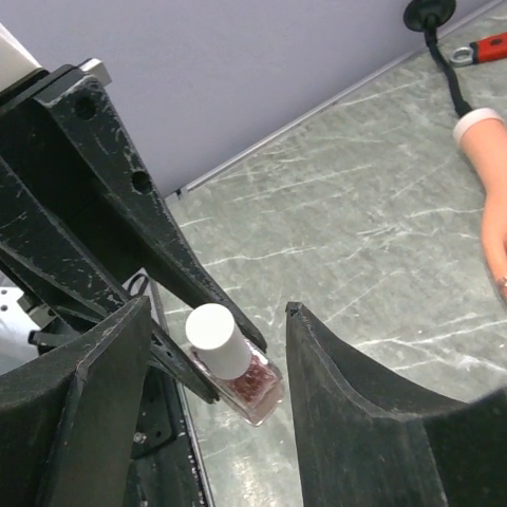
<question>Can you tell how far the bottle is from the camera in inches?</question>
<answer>5.9 inches</answer>
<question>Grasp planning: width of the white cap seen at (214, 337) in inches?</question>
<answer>0.6 inches</answer>
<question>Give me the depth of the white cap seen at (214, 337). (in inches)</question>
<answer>5.5 inches</answer>
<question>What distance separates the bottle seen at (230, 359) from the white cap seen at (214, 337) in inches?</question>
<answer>0.5 inches</answer>
